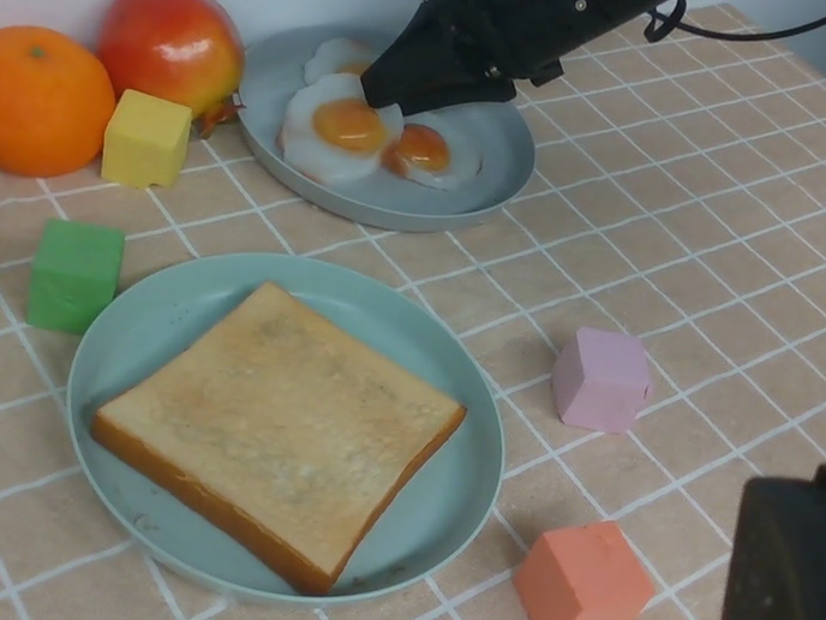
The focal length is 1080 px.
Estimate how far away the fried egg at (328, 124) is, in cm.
62.4
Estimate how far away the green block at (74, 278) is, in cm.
50.1
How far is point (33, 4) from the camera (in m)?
0.568
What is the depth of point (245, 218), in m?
0.601
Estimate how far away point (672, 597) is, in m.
0.495
